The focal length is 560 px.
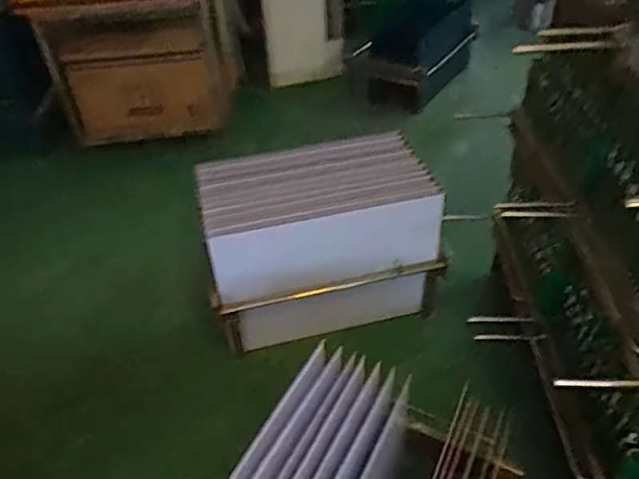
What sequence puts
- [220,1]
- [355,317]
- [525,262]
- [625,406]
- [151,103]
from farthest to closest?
[151,103], [220,1], [355,317], [525,262], [625,406]

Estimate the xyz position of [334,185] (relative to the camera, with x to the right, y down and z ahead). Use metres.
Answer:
(0.040, -0.145, 1.495)

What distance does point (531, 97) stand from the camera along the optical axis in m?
1.311

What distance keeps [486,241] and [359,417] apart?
36.47 inches

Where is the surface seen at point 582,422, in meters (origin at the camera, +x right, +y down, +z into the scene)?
(0.480, 0.334, 1.014)

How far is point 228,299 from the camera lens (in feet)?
4.811

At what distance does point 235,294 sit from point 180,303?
149 mm

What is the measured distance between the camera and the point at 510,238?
1581 mm

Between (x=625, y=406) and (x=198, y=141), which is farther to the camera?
(x=198, y=141)

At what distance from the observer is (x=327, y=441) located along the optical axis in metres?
0.886

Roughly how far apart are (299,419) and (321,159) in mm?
813

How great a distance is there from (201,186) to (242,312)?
0.355 metres

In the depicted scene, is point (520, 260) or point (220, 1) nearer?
point (520, 260)

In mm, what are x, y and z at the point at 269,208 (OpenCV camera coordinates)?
(-131, -81, 1459)

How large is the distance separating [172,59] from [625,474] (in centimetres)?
239.7

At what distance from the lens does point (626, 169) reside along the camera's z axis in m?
0.878

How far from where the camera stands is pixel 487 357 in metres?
1.502

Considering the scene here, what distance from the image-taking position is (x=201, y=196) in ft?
4.781

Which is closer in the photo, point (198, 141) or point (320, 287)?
point (320, 287)

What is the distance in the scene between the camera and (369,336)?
1666mm

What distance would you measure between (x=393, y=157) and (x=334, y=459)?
0.870m

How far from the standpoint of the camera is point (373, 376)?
975 mm

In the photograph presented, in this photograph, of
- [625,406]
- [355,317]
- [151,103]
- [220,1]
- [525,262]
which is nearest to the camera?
[625,406]
